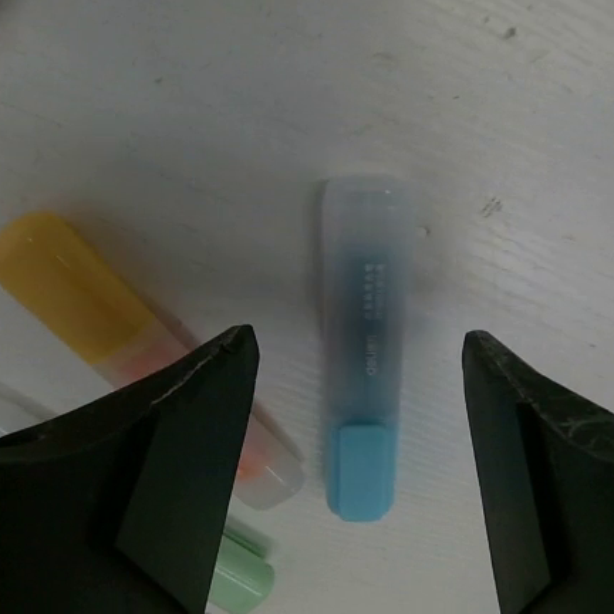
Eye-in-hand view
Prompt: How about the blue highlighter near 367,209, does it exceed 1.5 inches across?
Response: no

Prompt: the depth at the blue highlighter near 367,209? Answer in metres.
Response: Maybe 0.155 metres.

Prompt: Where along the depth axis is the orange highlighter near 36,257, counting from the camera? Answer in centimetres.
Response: About 14.1 centimetres.

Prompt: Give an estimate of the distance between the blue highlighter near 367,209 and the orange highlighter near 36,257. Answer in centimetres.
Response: approx 8.6 centimetres

